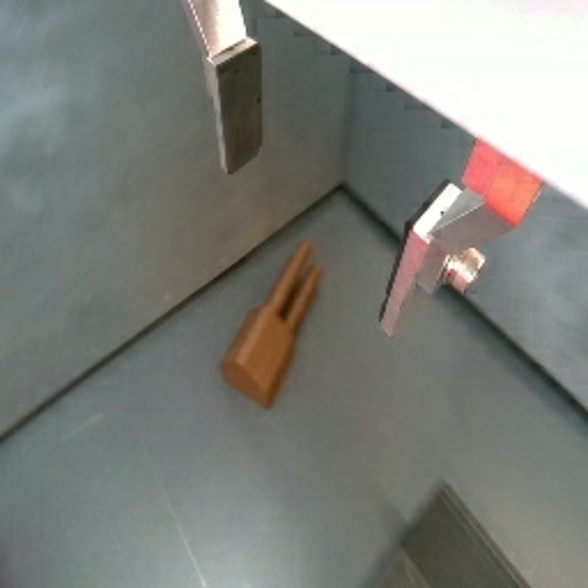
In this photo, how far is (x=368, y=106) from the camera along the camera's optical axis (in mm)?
352

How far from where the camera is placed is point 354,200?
1.196ft

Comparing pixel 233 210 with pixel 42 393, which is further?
pixel 233 210

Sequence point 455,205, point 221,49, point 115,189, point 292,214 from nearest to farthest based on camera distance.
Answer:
point 455,205 → point 221,49 → point 115,189 → point 292,214

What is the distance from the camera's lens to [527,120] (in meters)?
0.063

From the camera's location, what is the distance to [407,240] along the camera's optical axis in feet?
0.354

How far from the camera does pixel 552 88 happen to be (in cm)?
6.0

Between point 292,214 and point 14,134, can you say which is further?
point 292,214

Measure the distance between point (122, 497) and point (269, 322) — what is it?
5.12 inches

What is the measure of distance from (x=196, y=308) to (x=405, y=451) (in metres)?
0.184

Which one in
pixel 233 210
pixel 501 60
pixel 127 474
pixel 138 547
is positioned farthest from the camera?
pixel 233 210

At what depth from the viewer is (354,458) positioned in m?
0.244

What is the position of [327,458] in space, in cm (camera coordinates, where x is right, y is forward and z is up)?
(2.7, 24.5, -8.3)

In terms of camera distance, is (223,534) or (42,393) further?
(42,393)

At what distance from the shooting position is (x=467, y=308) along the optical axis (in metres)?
0.301

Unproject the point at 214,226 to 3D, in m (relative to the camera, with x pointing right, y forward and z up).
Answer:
(-0.062, 0.309, 0.045)

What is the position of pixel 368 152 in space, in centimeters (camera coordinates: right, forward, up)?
(8.0, 35.0, 10.5)

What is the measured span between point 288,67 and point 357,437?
250mm

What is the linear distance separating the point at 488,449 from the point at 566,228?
13.3cm

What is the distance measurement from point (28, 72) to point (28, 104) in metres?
0.016

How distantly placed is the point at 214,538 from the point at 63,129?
0.236 m

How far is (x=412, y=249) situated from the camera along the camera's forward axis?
10.8 centimetres

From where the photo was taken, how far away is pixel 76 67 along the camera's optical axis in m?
0.258
